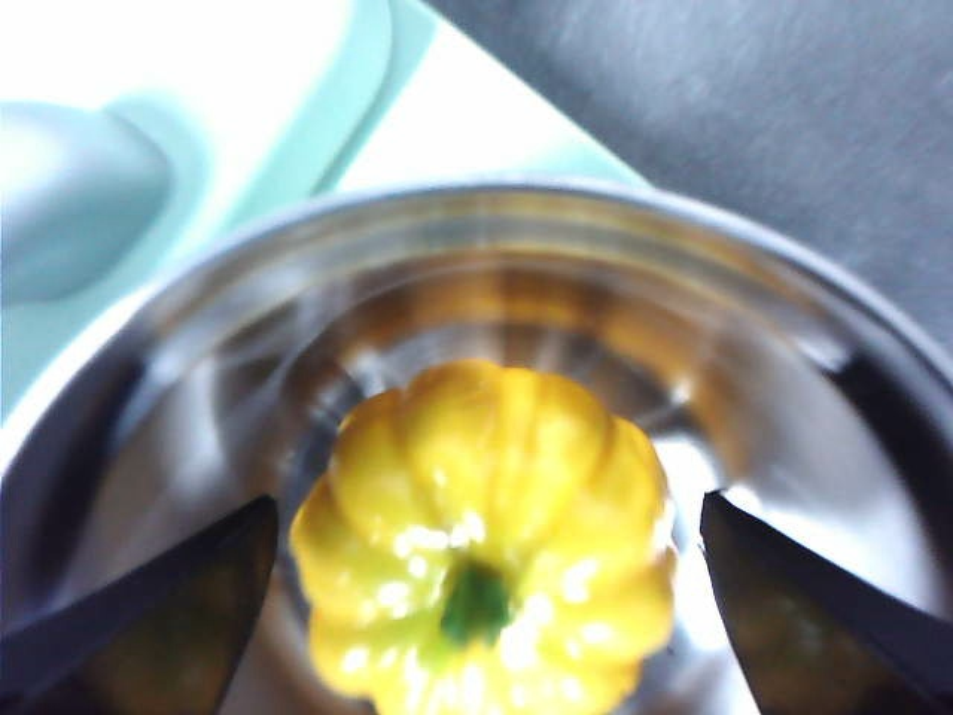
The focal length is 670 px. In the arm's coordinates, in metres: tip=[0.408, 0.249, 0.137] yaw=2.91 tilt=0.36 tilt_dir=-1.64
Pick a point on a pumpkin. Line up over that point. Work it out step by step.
Pumpkin: pixel (486, 544)
Spot straight below the gripper: (493, 516)
Gap right in the picture ≈ -0.001 m
Gap up in the picture ≈ -0.002 m
Picture right, in the arm's axes = (cos(yaw), sin(yaw)) = (cos(2.91), sin(2.91)) = (-0.973, 0.230)
Picture up, in the arm's axes = (-sin(yaw), cos(yaw)) = (-0.230, -0.973)
Move = gap right × picture right + gap up × picture up = -0.001 × (-0.973, 0.230) + (-0.002) × (-0.230, -0.973) = (0.001, 0.002) m
Goal = tip + move = (0.408, 0.249) + (0.001, 0.002) = (0.409, 0.251) m
Distance to move = √(0.001² + 0.002²) = 0.002 m
Already lined up (within 0.02 m)? 0.002 < 0.02, so yes
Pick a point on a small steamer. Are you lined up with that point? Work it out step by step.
Small steamer: pixel (492, 237)
Spot straight below the gripper: (493, 516)
Gap right in the picture ≈ 0.001 m
Gap up in the picture ≈ 0.045 m
Picture right, in the arm's axes = (cos(yaw), sin(yaw)) = (cos(2.91), sin(2.91)) = (-0.973, 0.230)
Picture up, in the arm's axes = (-sin(yaw), cos(yaw)) = (-0.230, -0.973)
Move = gap right × picture right + gap up × picture up = 0.001 × (-0.973, 0.230) + 0.045 × (-0.230, -0.973) = (-0.011, -0.044) m
Goal = tip + move = (0.408, 0.249) + (-0.011, -0.044) = (0.397, 0.205) m
Distance to move = √((-0.011)² + (-0.044)²) = 0.045 m
Lined up (within 0.02 m)? 0.045 ≥ 0.02, so no
